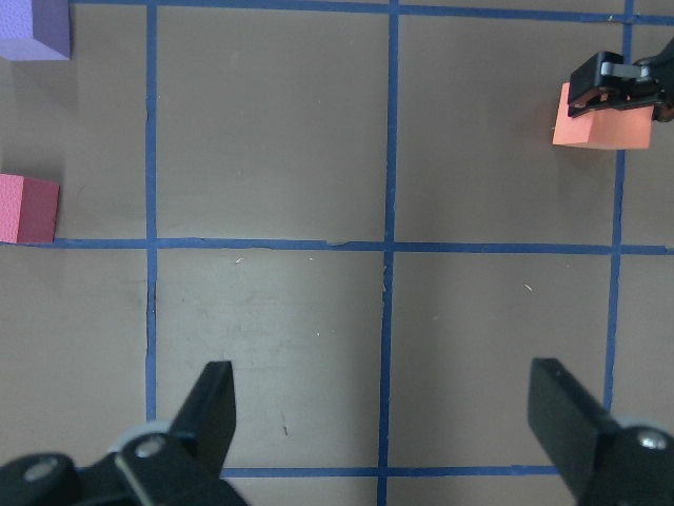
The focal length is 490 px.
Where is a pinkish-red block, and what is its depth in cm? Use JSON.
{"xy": [28, 199], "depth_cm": 44.3}
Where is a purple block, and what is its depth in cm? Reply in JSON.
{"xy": [34, 25], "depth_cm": 42.6}
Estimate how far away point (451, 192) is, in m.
0.506
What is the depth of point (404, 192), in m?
0.503
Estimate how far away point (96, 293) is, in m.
0.496
